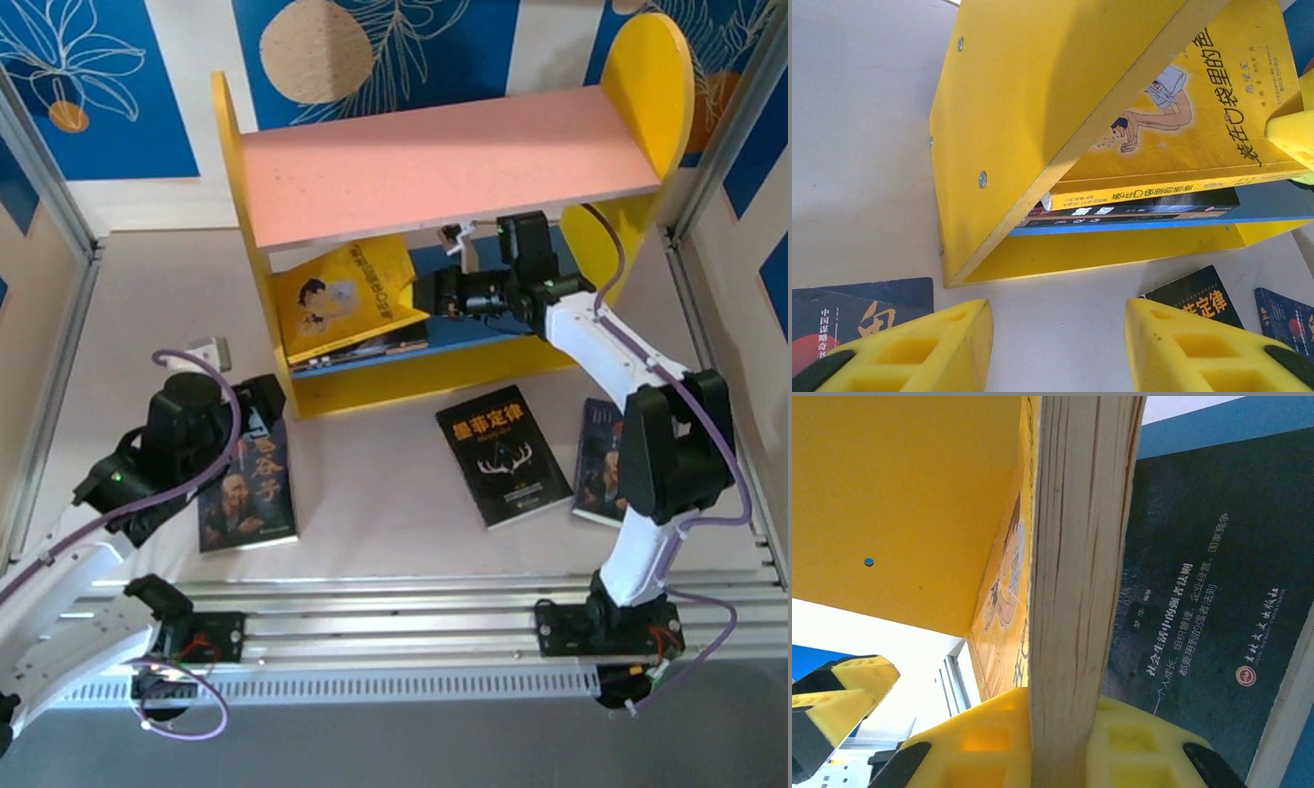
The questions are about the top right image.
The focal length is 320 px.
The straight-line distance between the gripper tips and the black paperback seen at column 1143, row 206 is 14.5 cm.
